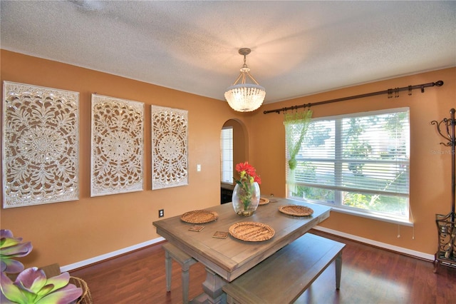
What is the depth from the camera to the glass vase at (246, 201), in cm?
187.2
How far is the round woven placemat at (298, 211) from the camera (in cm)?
203.7
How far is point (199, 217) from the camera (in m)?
1.862
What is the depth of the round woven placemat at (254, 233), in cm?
151.8
